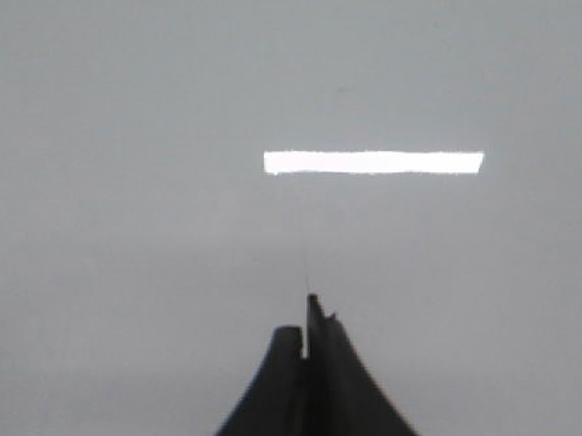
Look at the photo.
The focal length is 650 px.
The surface at 550,424 closer than 43 centimetres to the lens? Return a boolean.
true

closer to camera: the surface at 572,178 or the surface at 350,373?
surface at 350,373

Camera distance of the surface at 479,248? Report lengths in cm. Leave out the unit.
30.7

Give me the depth of the surface at 112,256. Report lengths in cm. Leave out the unit.
32.0

